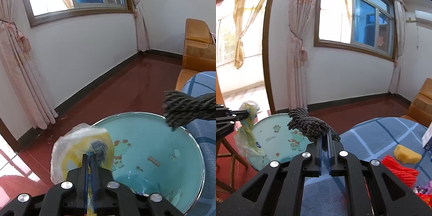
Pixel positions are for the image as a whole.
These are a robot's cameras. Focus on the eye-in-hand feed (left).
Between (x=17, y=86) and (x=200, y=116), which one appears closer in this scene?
(x=200, y=116)

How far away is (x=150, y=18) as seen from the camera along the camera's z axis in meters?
2.027

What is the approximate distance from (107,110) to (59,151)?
3.907 feet

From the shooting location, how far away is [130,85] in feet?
5.449

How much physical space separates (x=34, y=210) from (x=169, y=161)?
29.1 cm

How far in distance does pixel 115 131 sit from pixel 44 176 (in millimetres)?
767

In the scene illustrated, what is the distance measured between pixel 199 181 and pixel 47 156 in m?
0.994

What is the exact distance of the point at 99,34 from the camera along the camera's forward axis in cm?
144.3

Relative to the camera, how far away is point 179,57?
2252 mm

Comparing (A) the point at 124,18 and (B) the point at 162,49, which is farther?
(B) the point at 162,49

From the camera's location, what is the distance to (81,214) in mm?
59

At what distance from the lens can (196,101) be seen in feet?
0.470

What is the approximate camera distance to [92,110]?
4.341ft

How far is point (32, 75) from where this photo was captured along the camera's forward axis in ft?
2.623

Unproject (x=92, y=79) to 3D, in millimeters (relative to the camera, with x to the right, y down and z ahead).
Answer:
(-175, -330, 1561)

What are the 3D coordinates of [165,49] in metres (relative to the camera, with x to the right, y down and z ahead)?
(1.109, -1.122, 2.304)

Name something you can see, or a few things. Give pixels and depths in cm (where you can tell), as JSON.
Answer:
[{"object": "light blue basin", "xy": [153, 147], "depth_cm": 30.3}, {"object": "orange sofa", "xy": [198, 44]}, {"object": "red tiled floor", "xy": [110, 84], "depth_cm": 171.7}]

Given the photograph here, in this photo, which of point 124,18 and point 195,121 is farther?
point 124,18
